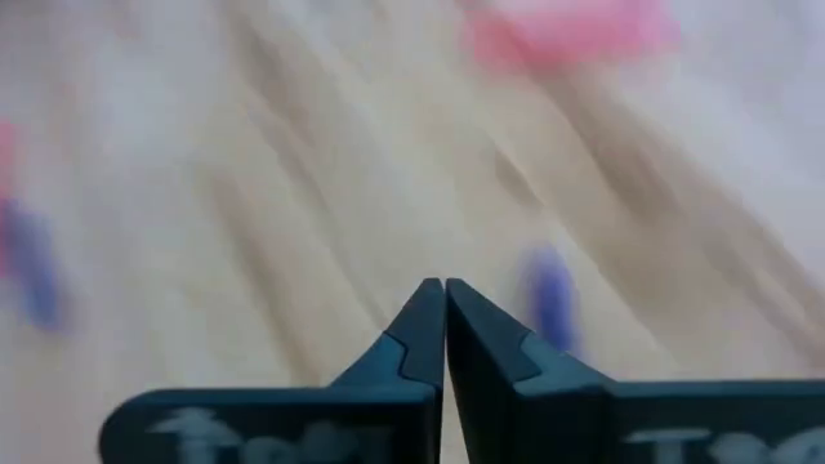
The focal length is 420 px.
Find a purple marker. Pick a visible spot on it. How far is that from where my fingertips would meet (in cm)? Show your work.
Where the fingertips would meet: pixel (450, 300), depth ≈ 10.9 cm
Purple marker: pixel (551, 281), depth ≈ 17.0 cm
Forward = object depth − fingertip depth = 17.0 − 10.9 = 6.1 cm
Right of the fingertips ≈ 4.7 cm
Down from the fingertips ≈ 0.3 cm
Total distance = √(forward² + right² + down²) = √(6.1² + 4.7² + 0.3²) = 7.7 cm
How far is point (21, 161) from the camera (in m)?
0.25
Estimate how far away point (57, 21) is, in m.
0.28
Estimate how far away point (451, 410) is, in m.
0.17
